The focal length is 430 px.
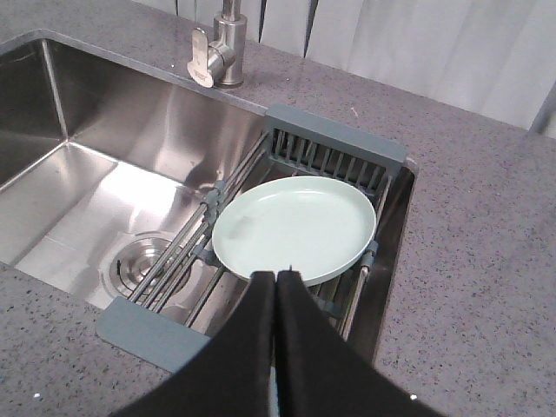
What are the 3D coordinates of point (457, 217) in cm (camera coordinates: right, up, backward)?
(19.8, -2.5, -48.6)

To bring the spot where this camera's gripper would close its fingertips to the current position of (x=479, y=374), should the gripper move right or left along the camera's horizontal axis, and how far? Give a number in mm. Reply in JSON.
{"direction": "right", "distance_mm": 158}

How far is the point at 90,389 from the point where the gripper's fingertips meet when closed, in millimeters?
242

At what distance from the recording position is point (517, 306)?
0.405 metres

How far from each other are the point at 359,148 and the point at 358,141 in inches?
0.49

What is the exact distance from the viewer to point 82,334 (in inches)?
12.86

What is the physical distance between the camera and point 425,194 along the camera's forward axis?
1.666 ft

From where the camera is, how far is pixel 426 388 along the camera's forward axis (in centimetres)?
33.2

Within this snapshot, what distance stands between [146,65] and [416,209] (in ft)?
1.377

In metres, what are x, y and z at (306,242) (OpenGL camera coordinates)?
(0.029, -0.053, -0.478)

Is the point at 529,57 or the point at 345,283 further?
the point at 529,57

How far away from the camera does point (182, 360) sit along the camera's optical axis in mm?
316

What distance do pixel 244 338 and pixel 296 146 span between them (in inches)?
20.49

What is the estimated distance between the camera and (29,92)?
2.174ft

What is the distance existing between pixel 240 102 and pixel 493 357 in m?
0.423

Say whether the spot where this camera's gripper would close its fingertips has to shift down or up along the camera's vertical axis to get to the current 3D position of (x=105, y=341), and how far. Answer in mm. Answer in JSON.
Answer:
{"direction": "down", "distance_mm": 79}

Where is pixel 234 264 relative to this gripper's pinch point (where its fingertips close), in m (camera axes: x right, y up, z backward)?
(-0.047, -0.044, -0.337)

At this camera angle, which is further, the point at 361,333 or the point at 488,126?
the point at 488,126

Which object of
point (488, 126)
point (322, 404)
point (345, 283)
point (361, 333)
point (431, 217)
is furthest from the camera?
point (488, 126)

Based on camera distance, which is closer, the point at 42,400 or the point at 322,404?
the point at 322,404

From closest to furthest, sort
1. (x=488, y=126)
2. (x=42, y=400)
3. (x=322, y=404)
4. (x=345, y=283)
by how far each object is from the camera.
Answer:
(x=322, y=404)
(x=42, y=400)
(x=345, y=283)
(x=488, y=126)

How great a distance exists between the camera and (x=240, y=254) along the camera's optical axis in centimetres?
47.5

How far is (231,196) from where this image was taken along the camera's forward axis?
51.9cm

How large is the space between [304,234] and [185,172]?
0.286 metres

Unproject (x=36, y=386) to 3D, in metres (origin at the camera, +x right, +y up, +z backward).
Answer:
(-0.165, -0.130, -0.296)

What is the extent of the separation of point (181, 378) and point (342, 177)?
54.2 centimetres

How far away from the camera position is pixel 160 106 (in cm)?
64.4
